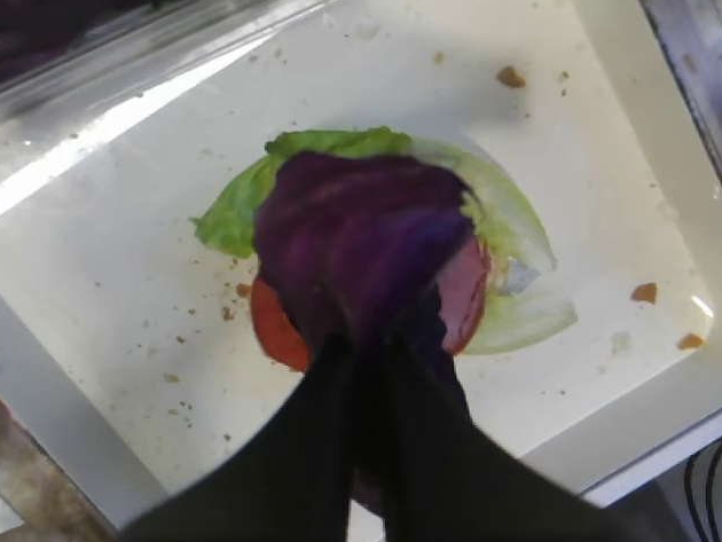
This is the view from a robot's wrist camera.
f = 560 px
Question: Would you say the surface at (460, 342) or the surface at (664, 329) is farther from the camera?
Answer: the surface at (664, 329)

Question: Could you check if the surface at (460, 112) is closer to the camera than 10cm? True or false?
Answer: false

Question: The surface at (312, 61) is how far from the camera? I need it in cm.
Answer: ~19.5cm

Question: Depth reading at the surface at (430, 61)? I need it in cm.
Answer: ~19.9cm

